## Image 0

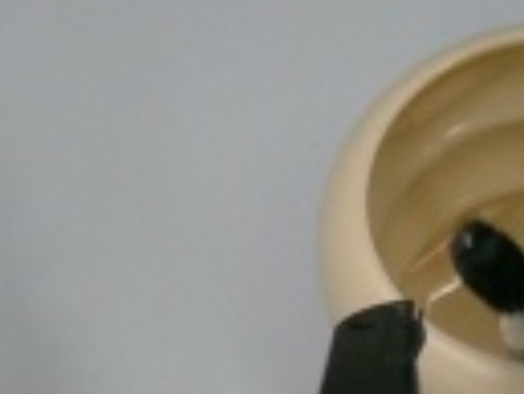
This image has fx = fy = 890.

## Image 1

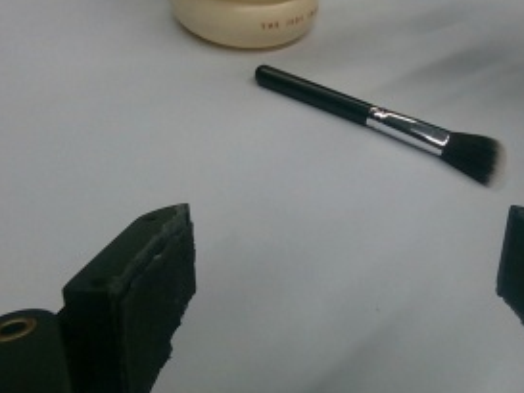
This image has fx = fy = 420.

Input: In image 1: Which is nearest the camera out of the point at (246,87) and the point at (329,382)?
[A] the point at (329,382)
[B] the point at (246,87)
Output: A
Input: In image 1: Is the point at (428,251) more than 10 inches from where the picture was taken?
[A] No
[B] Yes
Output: A
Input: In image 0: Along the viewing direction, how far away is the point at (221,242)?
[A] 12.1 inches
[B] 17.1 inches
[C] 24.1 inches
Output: A
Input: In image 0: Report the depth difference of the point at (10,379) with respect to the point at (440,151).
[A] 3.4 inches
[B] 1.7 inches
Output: A
